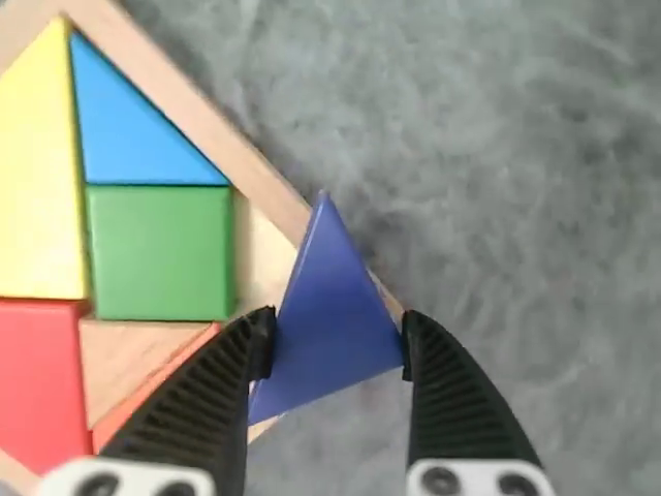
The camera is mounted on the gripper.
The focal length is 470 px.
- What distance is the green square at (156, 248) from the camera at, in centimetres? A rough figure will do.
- Somewhere near 12 centimetres.
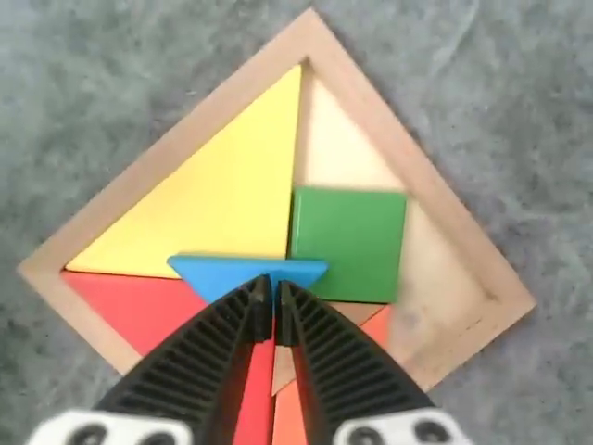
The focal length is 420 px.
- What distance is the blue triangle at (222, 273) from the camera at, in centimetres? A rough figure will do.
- Somewhere near 14 centimetres.
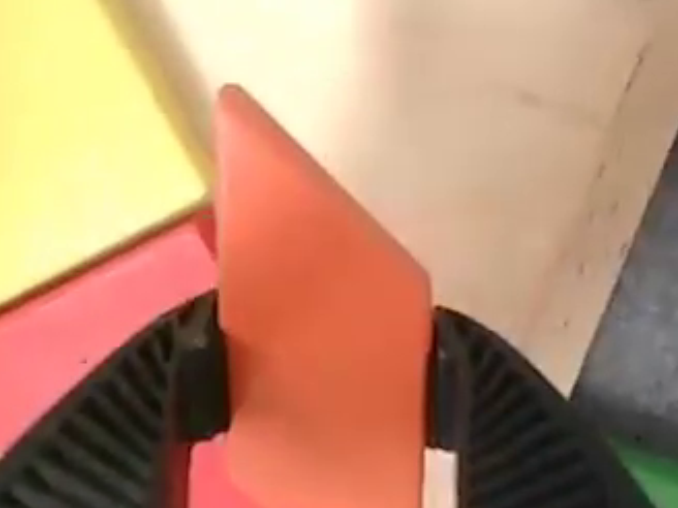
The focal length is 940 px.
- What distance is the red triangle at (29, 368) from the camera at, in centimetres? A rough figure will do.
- Somewhere near 16 centimetres.
